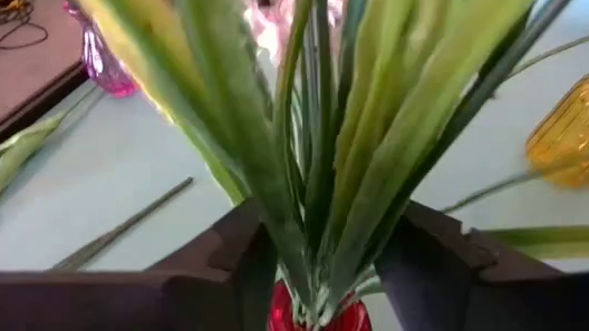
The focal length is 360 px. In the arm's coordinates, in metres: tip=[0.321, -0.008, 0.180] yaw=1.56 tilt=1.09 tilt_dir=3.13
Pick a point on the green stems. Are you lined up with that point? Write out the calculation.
Green stems: pixel (320, 153)
Where the gripper would land, going straight down: (330, 196)
Error right in the picture ≈ -0.005 m
Error up in the picture ≈ -0.008 m (measured parallel to the ground, though from here the point appears above the landing spot)
Picture right, in the arm's axes = (cos(yaw), sin(yaw)) = (cos(1.56), sin(1.56)) = (0.011, 1.000)
Picture up, in the arm's axes = (-sin(yaw), cos(yaw)) = (-1.000, 0.011)
Move = error right × picture right + error up × picture up = -0.005 × (0.011, 1.000) + (-0.008) × (-1.000, 0.011) = (0.008, -0.005) m
New position = tip + move = (0.321, -0.008) + (0.008, -0.005) = (0.329, -0.013) m
Distance to move = √(0.008² + (-0.005)²) = 0.009 m
Lined up (within 0.02 m)? 0.009 < 0.02, so yes
